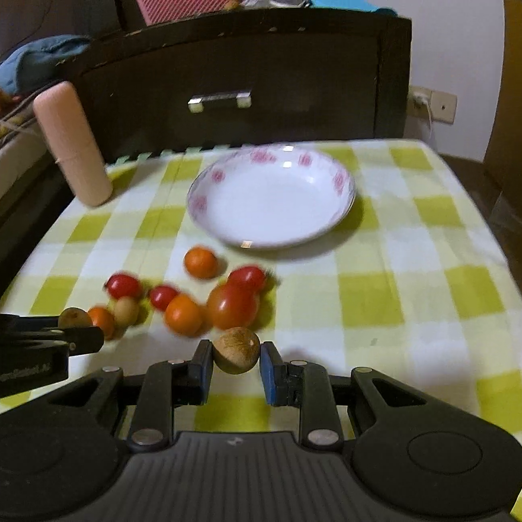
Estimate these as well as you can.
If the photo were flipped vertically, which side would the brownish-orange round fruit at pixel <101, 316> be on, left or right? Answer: left
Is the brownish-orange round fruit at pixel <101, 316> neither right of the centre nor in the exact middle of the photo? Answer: yes
